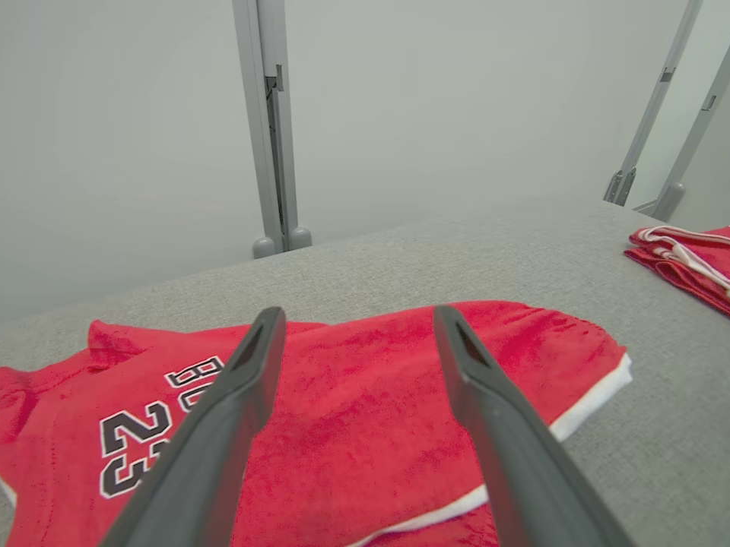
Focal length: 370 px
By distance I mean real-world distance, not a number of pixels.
<question>Work out how far the spot at pixel (198, 109) is from the spot at pixel (213, 104).</question>
<answer>0.8 inches</answer>
<question>What's the distance to the spot at pixel (213, 104) from the camera position?</question>
<answer>20.4 inches</answer>
<question>From where this photo was taken, how far away is the spot at pixel (198, 109)?</question>
<answer>20.1 inches</answer>
<question>With the spot at pixel (35, 341) as zero, what's the depth of the spot at pixel (207, 70)?</question>
<answer>9.4 inches</answer>
<question>Compute the norm of the vector from the spot at pixel (207, 70) to the spot at pixel (35, 341).</question>
<answer>15.6 inches</answer>
